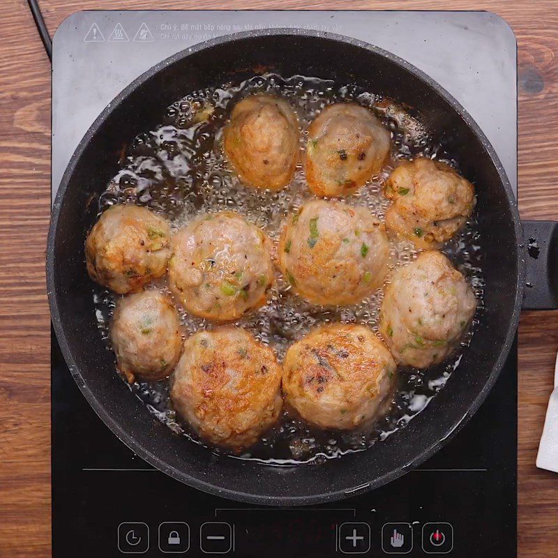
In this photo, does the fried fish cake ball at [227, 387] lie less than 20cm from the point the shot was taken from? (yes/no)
no
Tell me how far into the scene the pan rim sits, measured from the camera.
~54.2cm
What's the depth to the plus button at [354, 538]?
~61.5cm
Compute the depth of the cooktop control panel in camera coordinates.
~61.6cm
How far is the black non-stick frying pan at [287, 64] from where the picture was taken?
~59.8cm
